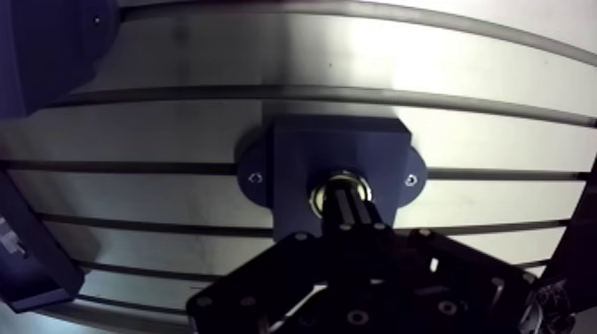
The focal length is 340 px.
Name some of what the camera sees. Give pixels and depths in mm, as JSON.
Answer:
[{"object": "bearing", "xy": [363, 185], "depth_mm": 181}, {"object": "dark blue housing", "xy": [293, 151], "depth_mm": 179}]

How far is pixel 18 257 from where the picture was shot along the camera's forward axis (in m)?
0.252

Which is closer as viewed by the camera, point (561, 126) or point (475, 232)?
point (561, 126)

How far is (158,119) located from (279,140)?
7.9cm

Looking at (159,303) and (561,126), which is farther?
(159,303)

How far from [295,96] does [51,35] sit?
5.51 inches

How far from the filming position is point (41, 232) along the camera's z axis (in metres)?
0.232

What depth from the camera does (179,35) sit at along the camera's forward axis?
0.565 feet

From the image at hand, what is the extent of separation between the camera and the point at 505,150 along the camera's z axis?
8.03 inches

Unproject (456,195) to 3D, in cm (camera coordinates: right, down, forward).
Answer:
(12.2, 1.8, 22.2)

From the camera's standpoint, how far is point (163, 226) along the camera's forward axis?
241 millimetres

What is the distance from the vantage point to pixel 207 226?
0.792 ft

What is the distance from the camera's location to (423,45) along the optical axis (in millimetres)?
174

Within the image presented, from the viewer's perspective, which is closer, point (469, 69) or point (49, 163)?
point (469, 69)

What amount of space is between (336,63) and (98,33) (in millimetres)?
137

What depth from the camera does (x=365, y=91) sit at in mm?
193

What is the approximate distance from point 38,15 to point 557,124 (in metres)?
0.331

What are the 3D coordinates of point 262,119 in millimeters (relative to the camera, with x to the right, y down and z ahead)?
(-13, -30, 197)
